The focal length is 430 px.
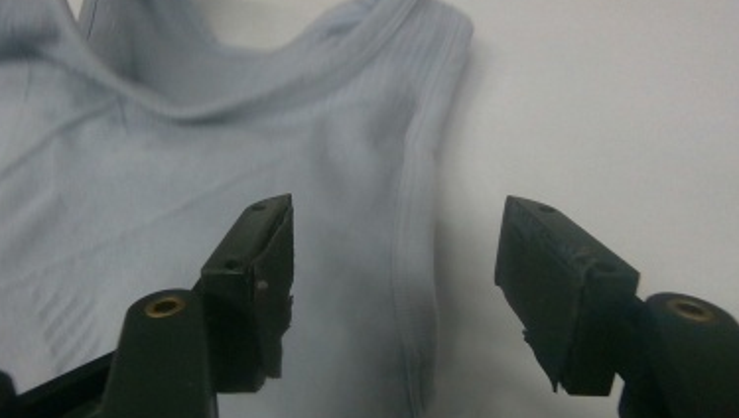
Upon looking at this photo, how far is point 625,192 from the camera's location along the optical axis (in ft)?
0.59

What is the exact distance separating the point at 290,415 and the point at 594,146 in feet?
0.54

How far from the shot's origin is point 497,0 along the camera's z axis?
0.817 feet

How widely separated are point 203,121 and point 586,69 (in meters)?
0.19

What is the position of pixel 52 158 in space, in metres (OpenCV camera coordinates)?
(-0.161, -0.026, 0.210)

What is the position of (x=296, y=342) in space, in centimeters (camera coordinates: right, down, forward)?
(-2.7, 4.9, 15.7)

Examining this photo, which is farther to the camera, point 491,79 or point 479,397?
point 491,79

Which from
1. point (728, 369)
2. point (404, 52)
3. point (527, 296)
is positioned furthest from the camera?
point (404, 52)

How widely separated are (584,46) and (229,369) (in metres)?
0.23

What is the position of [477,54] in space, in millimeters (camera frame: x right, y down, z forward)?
(57, -82, 228)

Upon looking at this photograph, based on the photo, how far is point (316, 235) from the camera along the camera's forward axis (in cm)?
17.7

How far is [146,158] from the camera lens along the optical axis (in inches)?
8.18

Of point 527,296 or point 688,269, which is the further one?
point 688,269

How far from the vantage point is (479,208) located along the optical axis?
0.18 meters

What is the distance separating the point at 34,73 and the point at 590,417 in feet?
1.00

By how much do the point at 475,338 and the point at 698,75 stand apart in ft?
0.55

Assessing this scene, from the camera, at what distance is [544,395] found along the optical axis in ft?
0.47

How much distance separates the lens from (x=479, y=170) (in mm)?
191

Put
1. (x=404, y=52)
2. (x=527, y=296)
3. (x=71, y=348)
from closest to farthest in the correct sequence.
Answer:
(x=527, y=296) → (x=71, y=348) → (x=404, y=52)

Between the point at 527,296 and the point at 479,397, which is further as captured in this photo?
the point at 479,397

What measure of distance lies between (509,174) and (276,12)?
17.7cm

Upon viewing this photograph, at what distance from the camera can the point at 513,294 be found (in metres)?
0.10

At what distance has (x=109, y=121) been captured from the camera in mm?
219
